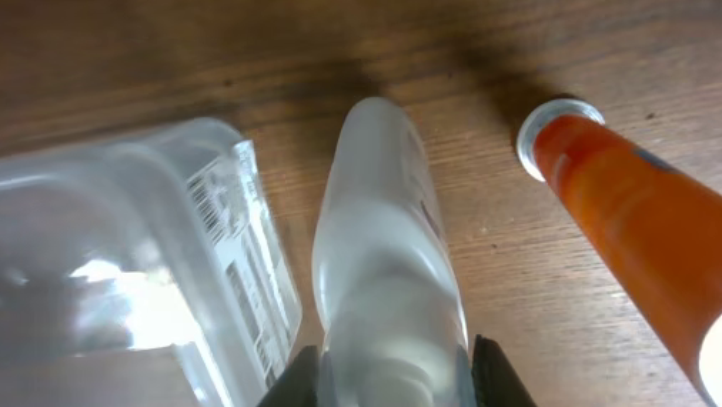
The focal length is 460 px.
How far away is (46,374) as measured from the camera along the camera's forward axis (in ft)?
0.917

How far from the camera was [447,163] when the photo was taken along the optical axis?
0.200 meters

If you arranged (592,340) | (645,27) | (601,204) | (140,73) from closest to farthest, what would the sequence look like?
(601,204)
(645,27)
(140,73)
(592,340)

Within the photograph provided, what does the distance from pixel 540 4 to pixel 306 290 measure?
6.48 inches

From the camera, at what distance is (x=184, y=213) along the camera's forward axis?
14.1 cm

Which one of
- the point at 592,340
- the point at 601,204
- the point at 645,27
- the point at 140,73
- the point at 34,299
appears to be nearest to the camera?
the point at 601,204

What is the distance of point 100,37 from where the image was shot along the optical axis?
0.655 ft

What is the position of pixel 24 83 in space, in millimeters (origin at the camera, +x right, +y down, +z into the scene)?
(-153, -55, 212)

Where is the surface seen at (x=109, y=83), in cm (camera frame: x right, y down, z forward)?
(-11.2, -5.3, 20.7)

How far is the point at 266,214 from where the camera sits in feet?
0.695

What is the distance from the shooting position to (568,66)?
17.9 centimetres

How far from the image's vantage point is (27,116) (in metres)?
0.218

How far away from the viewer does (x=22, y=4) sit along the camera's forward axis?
0.199 meters

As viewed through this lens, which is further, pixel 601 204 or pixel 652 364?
pixel 652 364

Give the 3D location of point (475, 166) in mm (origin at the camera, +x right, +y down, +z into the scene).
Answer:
(50, -16, 199)

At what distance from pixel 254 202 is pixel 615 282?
0.551 ft

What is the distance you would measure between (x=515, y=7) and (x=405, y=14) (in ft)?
0.138

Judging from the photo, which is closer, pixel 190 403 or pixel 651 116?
pixel 651 116

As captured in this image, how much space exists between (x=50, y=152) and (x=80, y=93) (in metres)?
0.036

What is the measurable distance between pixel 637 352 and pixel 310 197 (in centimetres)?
17.6

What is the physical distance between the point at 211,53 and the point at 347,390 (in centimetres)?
16.2

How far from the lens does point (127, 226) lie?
0.764 feet

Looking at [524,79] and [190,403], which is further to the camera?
[190,403]
